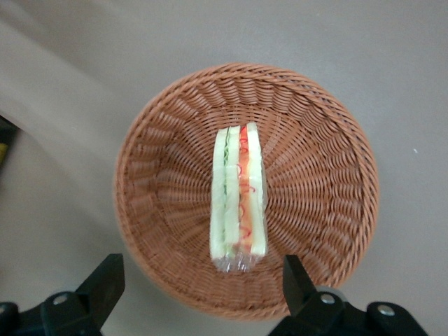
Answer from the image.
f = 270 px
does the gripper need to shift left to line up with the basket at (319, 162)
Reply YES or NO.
NO
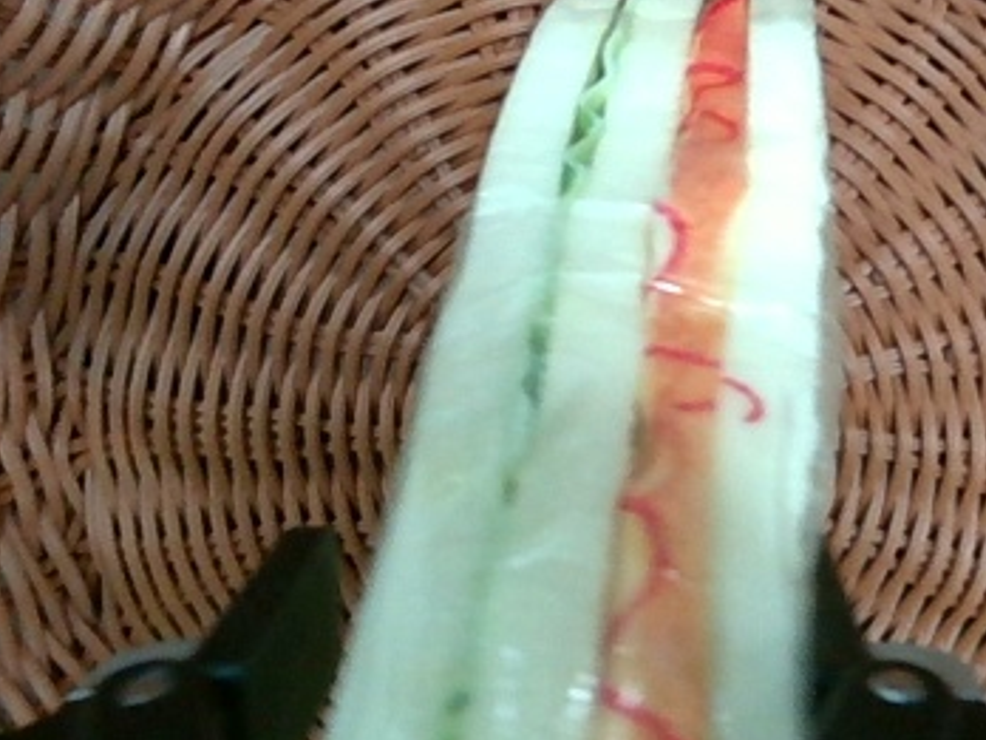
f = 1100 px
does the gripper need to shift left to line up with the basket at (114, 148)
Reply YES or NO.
YES
